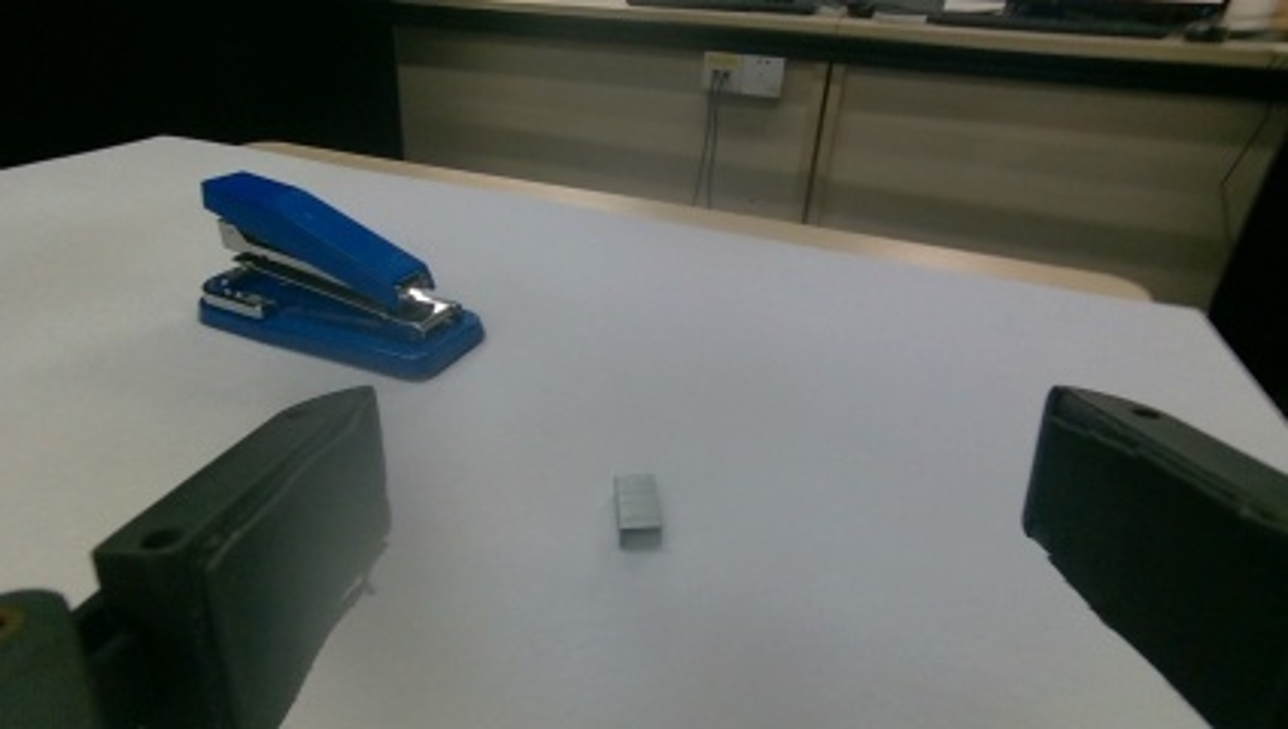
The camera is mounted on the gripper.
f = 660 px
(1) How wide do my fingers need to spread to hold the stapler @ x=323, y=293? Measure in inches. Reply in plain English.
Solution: Approximately 2.3 inches.
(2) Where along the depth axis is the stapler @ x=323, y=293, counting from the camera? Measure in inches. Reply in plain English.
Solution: The camera is 11.3 inches from the stapler @ x=323, y=293.
